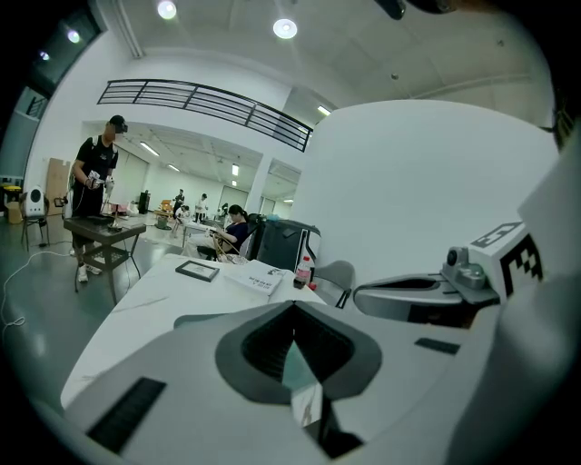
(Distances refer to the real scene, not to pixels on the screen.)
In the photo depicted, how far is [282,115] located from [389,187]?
10.096 feet

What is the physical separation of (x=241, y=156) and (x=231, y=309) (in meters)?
3.863

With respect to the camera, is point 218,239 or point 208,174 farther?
point 208,174

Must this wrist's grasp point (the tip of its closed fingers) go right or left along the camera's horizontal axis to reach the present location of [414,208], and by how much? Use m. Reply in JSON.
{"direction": "right", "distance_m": 1.058}

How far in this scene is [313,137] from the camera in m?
2.864

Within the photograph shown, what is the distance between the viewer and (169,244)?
2.574 m

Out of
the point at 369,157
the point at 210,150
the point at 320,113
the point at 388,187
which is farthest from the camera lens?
the point at 320,113

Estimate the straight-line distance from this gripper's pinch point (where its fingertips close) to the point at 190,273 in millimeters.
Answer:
521

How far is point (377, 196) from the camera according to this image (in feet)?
4.214

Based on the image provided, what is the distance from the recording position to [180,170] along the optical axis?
433.2 centimetres

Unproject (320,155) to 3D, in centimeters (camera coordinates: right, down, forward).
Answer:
(56.5, -152.5, 243.9)

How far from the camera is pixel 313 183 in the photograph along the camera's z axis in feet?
7.892

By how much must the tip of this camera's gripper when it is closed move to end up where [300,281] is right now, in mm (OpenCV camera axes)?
(34, 170, 512)

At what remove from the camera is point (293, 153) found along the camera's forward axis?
2837 millimetres

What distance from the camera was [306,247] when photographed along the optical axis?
1.556 m

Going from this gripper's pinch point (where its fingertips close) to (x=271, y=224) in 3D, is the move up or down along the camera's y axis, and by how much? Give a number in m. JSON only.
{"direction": "up", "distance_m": 0.153}

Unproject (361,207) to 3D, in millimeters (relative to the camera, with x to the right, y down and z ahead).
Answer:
(799, -295, 1435)

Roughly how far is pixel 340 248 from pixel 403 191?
0.906 meters

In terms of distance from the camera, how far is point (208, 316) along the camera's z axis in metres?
0.286

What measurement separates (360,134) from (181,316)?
2.488 m

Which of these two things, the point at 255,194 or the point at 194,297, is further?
the point at 255,194

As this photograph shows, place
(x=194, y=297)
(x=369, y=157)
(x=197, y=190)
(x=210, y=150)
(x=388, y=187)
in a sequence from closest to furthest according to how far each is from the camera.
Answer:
(x=194, y=297) → (x=388, y=187) → (x=369, y=157) → (x=210, y=150) → (x=197, y=190)

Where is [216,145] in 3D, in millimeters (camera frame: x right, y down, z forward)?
(-1827, -2157, 2777)

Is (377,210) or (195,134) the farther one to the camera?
(195,134)

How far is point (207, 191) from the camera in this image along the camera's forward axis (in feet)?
16.107

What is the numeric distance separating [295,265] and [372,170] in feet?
4.702

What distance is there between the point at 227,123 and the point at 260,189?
5.403 ft
